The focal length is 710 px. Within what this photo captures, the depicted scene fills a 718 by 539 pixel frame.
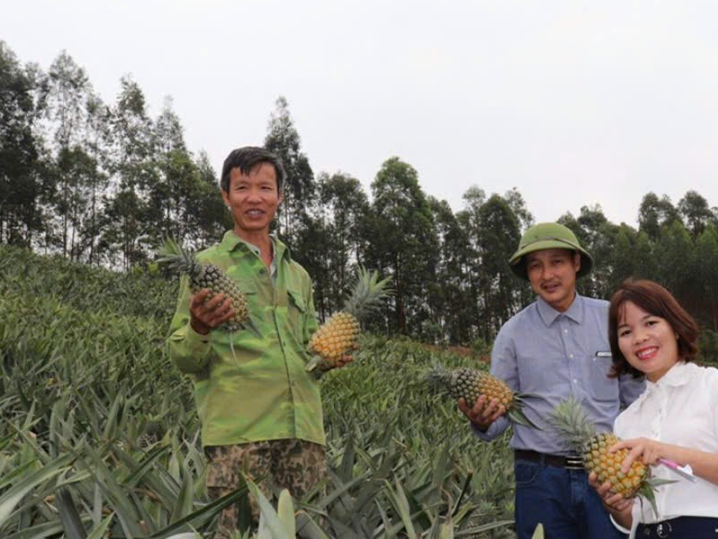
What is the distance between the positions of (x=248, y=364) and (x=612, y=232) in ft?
170

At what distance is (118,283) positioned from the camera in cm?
1387

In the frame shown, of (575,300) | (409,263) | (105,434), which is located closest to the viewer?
(575,300)

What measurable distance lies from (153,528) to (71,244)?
1604 inches

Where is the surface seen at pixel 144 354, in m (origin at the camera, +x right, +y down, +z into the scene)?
(-1.72, 0.70, 5.93)

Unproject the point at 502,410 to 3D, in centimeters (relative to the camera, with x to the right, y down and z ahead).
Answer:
(44, 43, 215)

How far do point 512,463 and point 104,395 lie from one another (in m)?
2.59

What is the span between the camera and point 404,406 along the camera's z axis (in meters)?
6.07

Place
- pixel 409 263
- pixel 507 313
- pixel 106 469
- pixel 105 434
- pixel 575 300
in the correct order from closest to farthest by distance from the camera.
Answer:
pixel 106 469
pixel 575 300
pixel 105 434
pixel 409 263
pixel 507 313

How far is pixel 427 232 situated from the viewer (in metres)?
33.0

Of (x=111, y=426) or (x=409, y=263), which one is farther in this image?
(x=409, y=263)

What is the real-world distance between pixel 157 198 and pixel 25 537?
32989 millimetres

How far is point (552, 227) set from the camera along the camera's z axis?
8.01ft

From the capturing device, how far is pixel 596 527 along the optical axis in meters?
2.25

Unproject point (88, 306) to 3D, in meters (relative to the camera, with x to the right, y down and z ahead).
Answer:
(-3.70, 0.53, 10.19)

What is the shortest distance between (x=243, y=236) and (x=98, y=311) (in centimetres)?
771

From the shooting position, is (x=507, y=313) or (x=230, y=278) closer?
(x=230, y=278)

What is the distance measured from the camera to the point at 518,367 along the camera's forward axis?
258 cm

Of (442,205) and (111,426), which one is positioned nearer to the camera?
(111,426)

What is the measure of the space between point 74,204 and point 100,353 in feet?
117

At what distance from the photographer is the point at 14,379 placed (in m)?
3.93

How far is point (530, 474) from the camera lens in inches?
93.3

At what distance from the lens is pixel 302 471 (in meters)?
2.37
